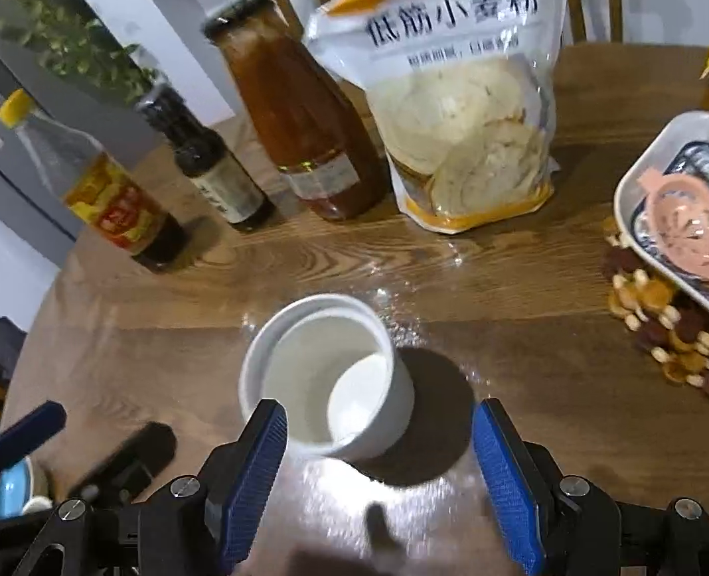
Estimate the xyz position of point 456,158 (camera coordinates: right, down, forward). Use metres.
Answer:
(0.057, -0.074, 0.220)

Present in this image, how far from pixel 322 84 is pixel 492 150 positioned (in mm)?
118

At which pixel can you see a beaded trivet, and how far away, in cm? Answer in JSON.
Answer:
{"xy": [682, 344], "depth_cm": 16.2}

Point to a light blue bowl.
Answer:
(10,486)

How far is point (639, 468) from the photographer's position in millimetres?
159

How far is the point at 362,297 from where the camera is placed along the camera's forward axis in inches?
11.21

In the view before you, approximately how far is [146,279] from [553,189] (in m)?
0.409

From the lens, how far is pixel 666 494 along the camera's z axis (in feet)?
0.472

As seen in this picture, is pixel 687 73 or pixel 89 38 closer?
pixel 687 73

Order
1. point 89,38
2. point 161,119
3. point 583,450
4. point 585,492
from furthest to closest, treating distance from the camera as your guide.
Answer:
point 89,38
point 161,119
point 583,450
point 585,492

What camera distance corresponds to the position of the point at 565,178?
0.877ft

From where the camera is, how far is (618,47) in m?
0.325

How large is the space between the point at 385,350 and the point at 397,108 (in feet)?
0.419

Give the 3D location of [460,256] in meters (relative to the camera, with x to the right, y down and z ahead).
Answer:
(0.071, -0.022, 0.270)

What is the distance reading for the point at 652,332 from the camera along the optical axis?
17.9 centimetres

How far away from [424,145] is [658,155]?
5.76 inches

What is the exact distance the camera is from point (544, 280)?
236 mm

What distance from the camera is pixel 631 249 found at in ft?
0.627

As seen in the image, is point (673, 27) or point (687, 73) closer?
point (687, 73)

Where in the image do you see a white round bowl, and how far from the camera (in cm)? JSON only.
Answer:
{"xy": [328, 379], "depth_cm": 24.6}
